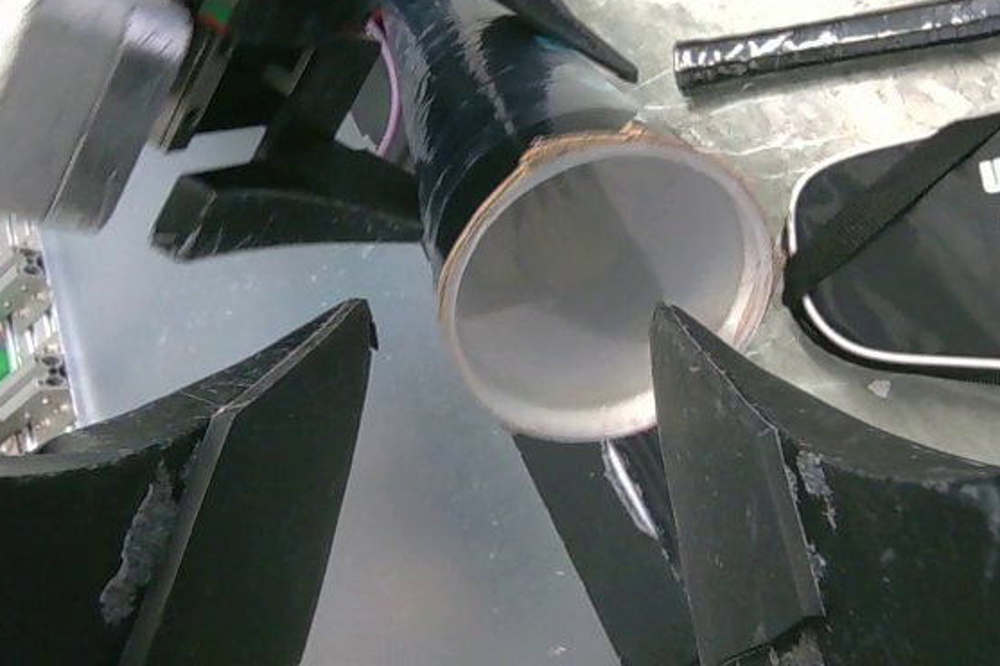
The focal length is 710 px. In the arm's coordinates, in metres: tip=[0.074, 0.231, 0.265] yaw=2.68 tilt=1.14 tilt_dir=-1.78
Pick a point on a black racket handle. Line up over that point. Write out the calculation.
Black racket handle: at (842, 29)
Going straight down, the gripper lands at: (507, 318)
Offset right in the image ≈ 0.057 m
Offset up in the image ≈ 0.160 m
Image right, in the arm's axes = (cos(yaw), sin(yaw)) = (cos(2.68), sin(2.68)) = (-0.895, 0.445)
Image up, in the arm's axes = (-sin(yaw), cos(yaw)) = (-0.445, -0.895)
Move = offset right × image right + offset up × image up = 0.057 × (-0.895, 0.445) + 0.160 × (-0.445, -0.895) = (-0.122, -0.118) m
Target = tip + move = (0.074, 0.231) + (-0.122, -0.118) = (-0.048, 0.113) m
Length of the move = √((-0.122)² + (-0.118)²) = 0.170 m
Lined up to begin with (within 0.02 m)? 0.170 ≥ 0.02, so no
